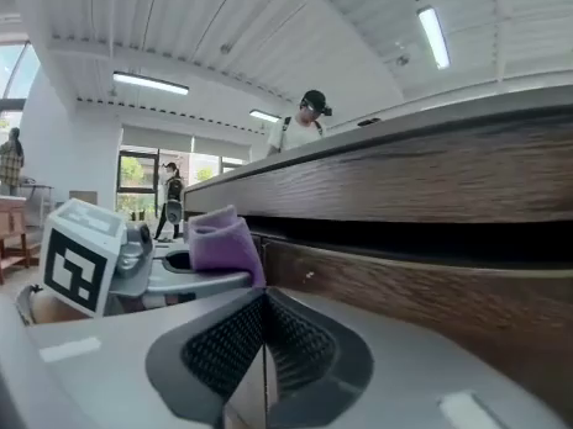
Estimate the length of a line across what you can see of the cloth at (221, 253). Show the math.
Real span ≈ 6.1 cm
Edges: (191, 264), (253, 243)
Span in pixels = √((253 - 191)² + (264 - 243)²) = 65 px
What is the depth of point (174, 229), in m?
3.695
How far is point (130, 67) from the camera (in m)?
2.247
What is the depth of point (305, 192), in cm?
16.6
